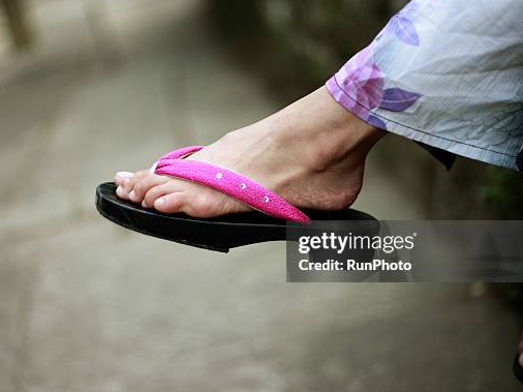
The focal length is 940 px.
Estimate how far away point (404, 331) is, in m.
1.015
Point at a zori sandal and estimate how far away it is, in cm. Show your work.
Location: (215, 227)
Edge pixels: (95, 200), (374, 220)
Span in pixels = sqrt((374 - 95)^2 + (220 - 200)^2) = 280 px
True span ≈ 23.9 cm
Distance = focal length * true span / span in pixels = 940 * 23.9 / 280 = 80.2 cm
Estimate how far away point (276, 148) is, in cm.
81.6
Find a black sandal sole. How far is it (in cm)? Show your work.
Location: (213, 228)
Edge pixels: (97, 209), (374, 230)
Span in pixels = sqrt((374 - 97)^2 + (230 - 209)^2) = 278 px
True span ≈ 23.7 cm
Distance = focal length * true span / span in pixels = 940 * 23.7 / 278 = 80.1 cm
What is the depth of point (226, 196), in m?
0.813
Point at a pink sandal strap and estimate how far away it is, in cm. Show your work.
Location: (227, 183)
Edge pixels: (163, 156), (310, 220)
Span in pixels = sqrt((310 - 163)^2 + (220 - 156)^2) = 160 px
True span ≈ 13.7 cm
Distance = focal length * true span / span in pixels = 940 * 13.7 / 160 = 80.5 cm
